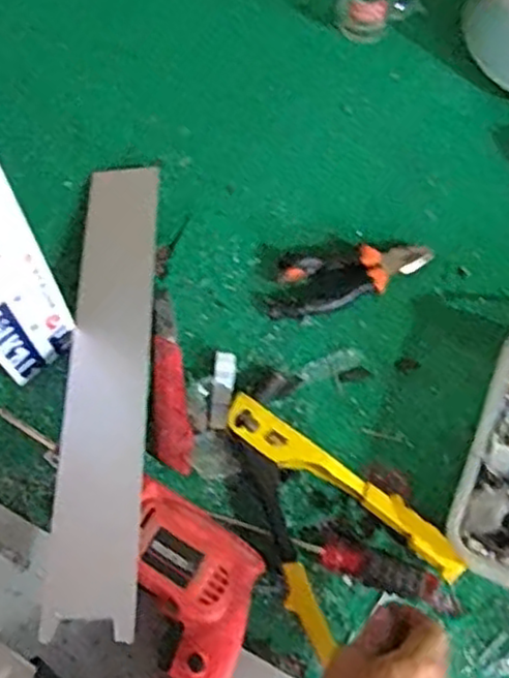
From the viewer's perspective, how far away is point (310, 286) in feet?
2.450

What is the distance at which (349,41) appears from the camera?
873 millimetres

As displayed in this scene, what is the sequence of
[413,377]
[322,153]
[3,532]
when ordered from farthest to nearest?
1. [322,153]
2. [413,377]
3. [3,532]

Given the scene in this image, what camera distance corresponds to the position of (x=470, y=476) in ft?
2.155

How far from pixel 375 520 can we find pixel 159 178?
0.420 meters

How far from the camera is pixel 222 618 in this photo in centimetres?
60.5

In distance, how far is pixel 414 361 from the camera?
0.736 m

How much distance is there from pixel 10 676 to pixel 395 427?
1.376 feet

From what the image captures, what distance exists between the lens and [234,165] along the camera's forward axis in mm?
810

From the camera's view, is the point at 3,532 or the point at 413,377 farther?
the point at 413,377

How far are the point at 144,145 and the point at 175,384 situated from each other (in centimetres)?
29.3

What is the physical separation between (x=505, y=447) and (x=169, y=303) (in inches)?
13.76

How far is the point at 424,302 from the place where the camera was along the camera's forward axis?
0.752m

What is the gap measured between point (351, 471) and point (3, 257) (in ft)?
1.195

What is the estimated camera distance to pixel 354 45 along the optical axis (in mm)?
870

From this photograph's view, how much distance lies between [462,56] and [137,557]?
66.8 centimetres

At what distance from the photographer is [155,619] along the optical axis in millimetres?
635

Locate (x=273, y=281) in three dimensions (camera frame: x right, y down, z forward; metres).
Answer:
(0.019, -0.061, 0.752)

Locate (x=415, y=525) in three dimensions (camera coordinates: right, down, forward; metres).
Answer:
(0.140, 0.162, 0.656)

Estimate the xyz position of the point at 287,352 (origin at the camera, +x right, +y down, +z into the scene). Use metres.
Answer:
(0.031, 0.012, 0.728)

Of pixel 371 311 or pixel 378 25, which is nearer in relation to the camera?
pixel 371 311

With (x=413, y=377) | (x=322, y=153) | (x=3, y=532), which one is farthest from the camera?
(x=322, y=153)
